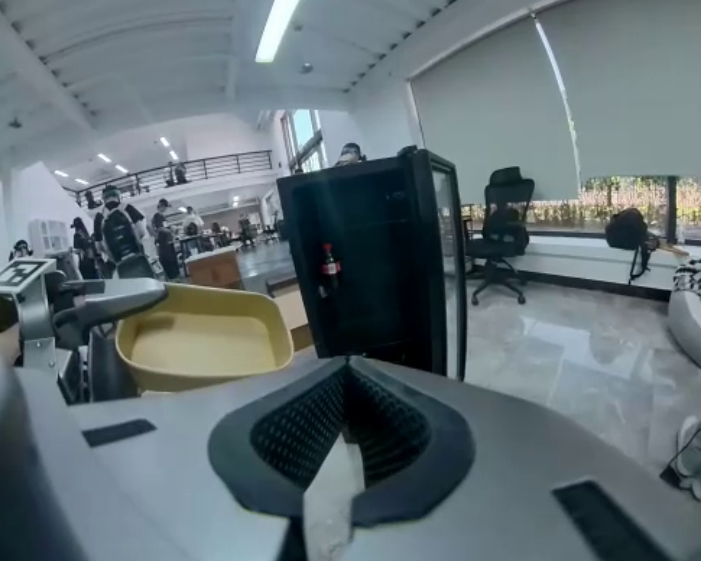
How far apart are the point at x=325, y=64 and the point at x=318, y=234 in real space, point to point in centimeters?

275 cm.

Say whether the point at x=386, y=101 sits closer to the lens than the point at x=438, y=328 does.

No.

How much distance lies between the point at x=386, y=101 and the point at x=388, y=94, point to point in centimeters?

9 cm.

Which of the point at x=318, y=234 and the point at x=325, y=64 is at the front, depth-wise?

The point at x=318, y=234.

How far does the camera sit from the point at x=388, y=94 in centimeters?

216 cm.

Could you estimate how far the point at x=412, y=61 is from the camera in centimeters?

168 cm.

What depth would a depth sensor at the camera report for the point at x=356, y=78 in centimeters?

230 cm.

How far is the point at x=356, y=78 to the point at x=438, y=328 in centimeters?

340 cm.

